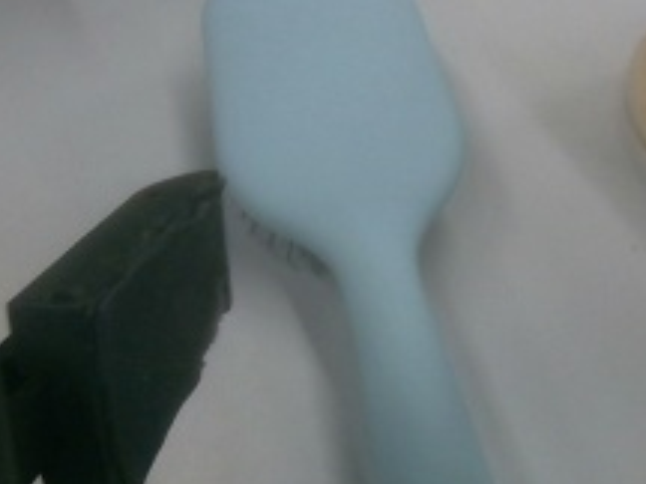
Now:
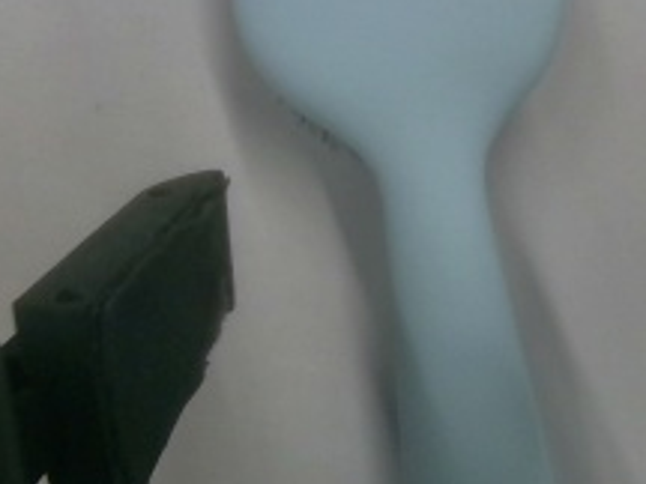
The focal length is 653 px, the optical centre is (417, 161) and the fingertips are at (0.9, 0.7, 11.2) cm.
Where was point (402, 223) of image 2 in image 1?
[357, 302]
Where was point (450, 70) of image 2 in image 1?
[383, 187]
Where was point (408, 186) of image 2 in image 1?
[359, 274]
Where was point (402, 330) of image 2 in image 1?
[364, 389]
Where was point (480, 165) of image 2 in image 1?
[413, 259]
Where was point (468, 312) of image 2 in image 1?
[416, 372]
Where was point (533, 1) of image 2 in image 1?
[440, 136]
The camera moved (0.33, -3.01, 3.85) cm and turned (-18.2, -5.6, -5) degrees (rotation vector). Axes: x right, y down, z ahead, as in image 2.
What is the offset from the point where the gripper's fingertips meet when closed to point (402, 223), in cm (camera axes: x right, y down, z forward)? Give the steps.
Match in image 1: (357, 302)
Lens distortion: small
Corrected for the turn = (357, 302) rotated by (18.2, 5.6, 5) degrees = (419, 89)
Parallax in y = 89 - 223 = -134 px
Pixels from centre = 89 - 161 = -72 px
Depth = (focal length · move down - pixels from centre · move ahead) / parallax = (653 · (-3.01) - (-72) · 3.85) / (-134) = (-1965.53 - (-277.2)) / (-134) = -1688.33 / (-134) = 12.6 cm
Right of the camera = (x - centre x) · depth / focal length = (402 - 417) · 12.6 / 653 = -0.3 cm
Down from the camera = (y - centre y) · depth / focal length = (223 - 161) · 12.6 / 653 = 1.2 cm
Offset = (right, down, depth) - fingertips = (-0.3, 1.2, 12.6) - (0.9, 0.7, 11.2) = (-1.2, 0.5, 1.4) cm
Would the fingertips close on that exact spot? maybe
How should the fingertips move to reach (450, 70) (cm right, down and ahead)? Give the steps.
Match in image 1: (383, 187)
Lens distortion: small
Corrected for the turn = (383, 187) rotated by (18.2, 5.6, 5) degrees = (454, -25)
Parallax in y = -25 - 70 = -95 px
Pixels from centre = -25 - 161 = -186 px
Depth = (focal length · move down - pixels from centre · move ahead) / parallax = (653 · (-3.01) - (-186) · 3.85) / (-95) = (-1965.53 - (-716.1)) / (-95) = -1249.43 / (-95) = 13.2 cm
Right of the camera = (x - centre x) · depth / focal length = (450 - 417) · 13.2 / 653 = 0.7 cm
Down from the camera = (y - centre y) · depth / focal length = (70 - 161) · 13.2 / 653 = -1.8 cm
Offset = (right, down, depth) - fingertips = (0.7, -1.8, 13.2) - (0.9, 0.7, 11.2) = (-0.2, -2.5, 2.0) cm
Would the fingertips close on that exact spot? no
